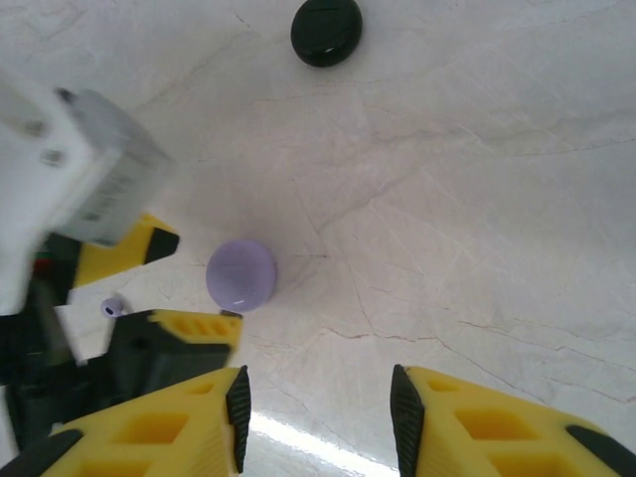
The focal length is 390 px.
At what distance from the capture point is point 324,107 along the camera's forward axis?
0.266 m

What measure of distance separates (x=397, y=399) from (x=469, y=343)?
0.147 metres

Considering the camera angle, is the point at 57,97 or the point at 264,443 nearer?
the point at 57,97

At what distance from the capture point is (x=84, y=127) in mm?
121

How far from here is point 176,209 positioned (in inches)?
11.97

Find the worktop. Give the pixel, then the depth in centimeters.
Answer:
(478, 200), 22.1 centimeters

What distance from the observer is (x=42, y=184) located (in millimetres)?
118

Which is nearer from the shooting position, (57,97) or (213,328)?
(57,97)

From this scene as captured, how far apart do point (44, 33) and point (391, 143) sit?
1.292 ft

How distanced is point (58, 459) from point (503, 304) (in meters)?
0.208

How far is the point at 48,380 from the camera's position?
0.132 meters

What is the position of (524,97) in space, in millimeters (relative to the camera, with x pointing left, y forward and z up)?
(-119, 218, 80)

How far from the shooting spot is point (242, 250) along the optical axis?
10.26 inches

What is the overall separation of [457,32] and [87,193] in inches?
8.93

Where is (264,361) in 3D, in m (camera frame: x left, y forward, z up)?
(0.032, 0.259, -0.081)

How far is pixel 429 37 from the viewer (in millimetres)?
244

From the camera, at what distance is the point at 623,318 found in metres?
0.189
